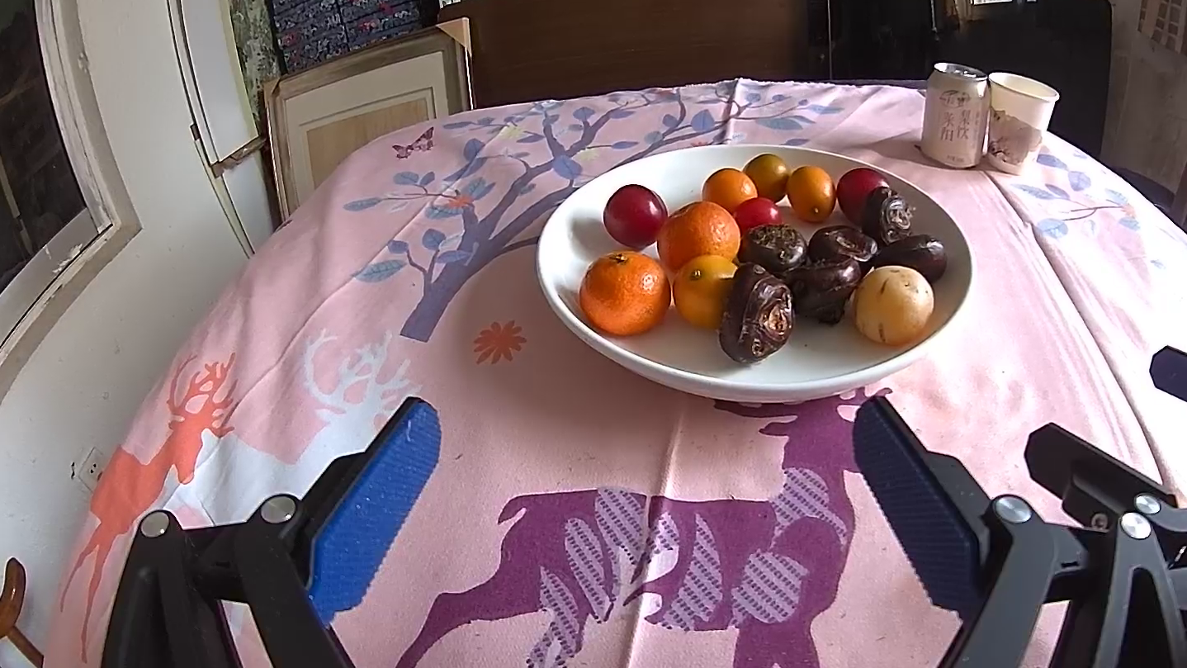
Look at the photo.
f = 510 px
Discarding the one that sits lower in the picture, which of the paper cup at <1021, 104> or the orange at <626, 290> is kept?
The paper cup.
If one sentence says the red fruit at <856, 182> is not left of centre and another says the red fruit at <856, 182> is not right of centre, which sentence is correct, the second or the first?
The first.
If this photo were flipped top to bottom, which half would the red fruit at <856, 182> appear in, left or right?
Right.
